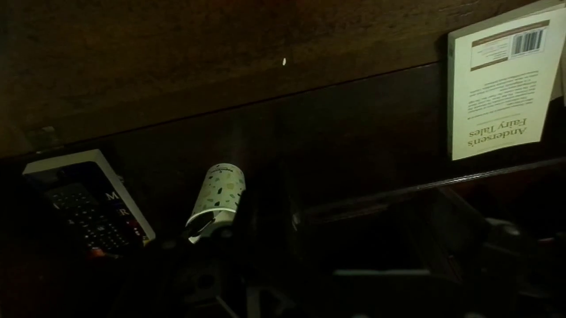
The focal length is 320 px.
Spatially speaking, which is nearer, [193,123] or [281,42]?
[281,42]

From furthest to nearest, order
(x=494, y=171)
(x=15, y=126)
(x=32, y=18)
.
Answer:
(x=494, y=171) → (x=15, y=126) → (x=32, y=18)

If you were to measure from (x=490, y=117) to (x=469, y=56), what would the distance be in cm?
10.6

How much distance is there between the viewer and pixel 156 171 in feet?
1.617

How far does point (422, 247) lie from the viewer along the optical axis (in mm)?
488

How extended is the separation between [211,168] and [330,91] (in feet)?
0.684

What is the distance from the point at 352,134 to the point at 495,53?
0.659 feet

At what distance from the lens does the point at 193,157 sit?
1.585 ft

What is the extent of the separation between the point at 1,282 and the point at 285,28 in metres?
0.532

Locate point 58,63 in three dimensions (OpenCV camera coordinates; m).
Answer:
(-0.271, -0.117, 0.389)

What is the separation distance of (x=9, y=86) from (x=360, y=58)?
1.431 ft

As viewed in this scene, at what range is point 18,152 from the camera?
1.497 feet

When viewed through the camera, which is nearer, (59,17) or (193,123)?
(59,17)

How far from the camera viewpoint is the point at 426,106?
18.22 inches

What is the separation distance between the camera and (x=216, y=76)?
412mm

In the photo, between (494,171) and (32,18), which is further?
(494,171)

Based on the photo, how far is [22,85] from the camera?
15.77 inches

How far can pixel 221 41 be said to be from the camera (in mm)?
388

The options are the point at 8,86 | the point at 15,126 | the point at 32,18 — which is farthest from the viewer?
the point at 15,126

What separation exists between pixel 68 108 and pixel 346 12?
0.371 meters

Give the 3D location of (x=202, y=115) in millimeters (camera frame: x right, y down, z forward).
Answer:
(-113, -62, 443)

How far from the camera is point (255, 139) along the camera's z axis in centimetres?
47.3

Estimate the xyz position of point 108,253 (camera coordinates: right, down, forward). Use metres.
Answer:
(-0.291, 0.153, 0.536)
